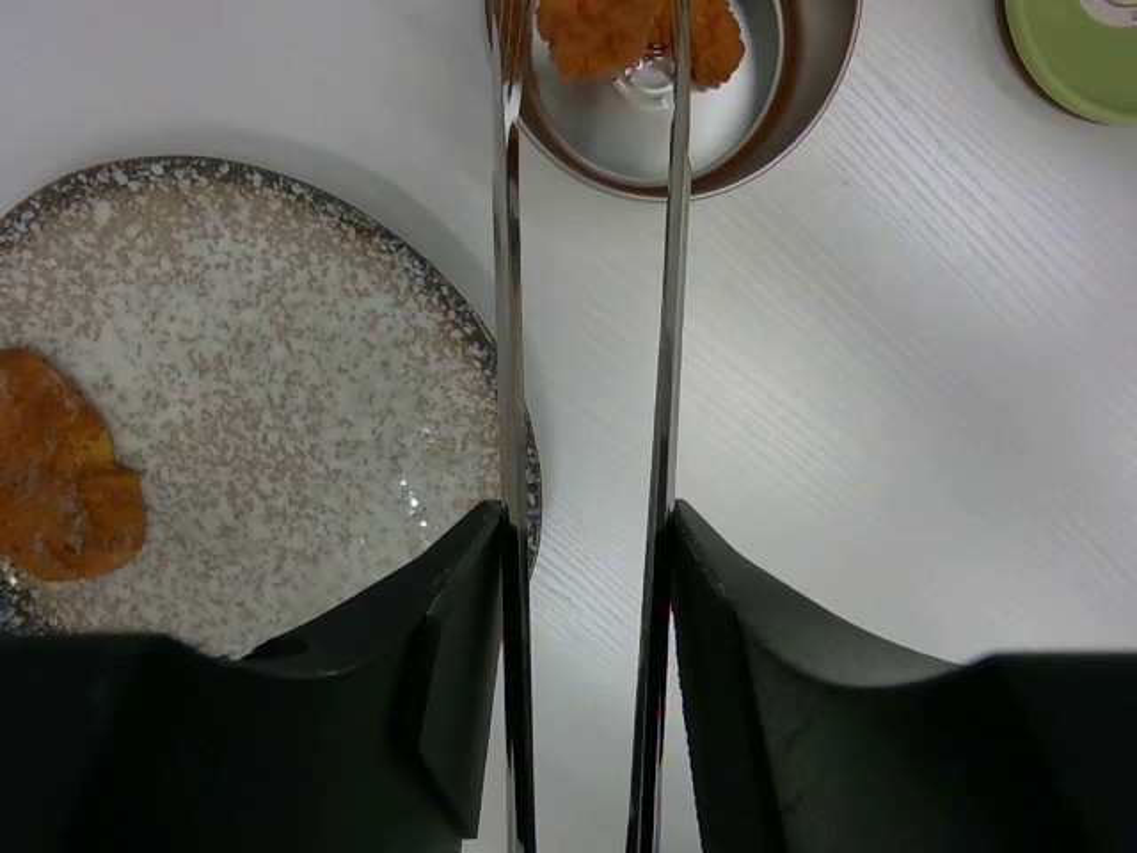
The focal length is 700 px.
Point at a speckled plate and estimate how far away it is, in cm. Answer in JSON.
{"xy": [286, 372], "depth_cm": 29.9}
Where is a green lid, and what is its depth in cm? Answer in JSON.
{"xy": [1075, 45], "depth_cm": 25.2}
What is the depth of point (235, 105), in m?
0.28
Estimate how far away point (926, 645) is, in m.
0.33
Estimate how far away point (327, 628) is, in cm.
8.2
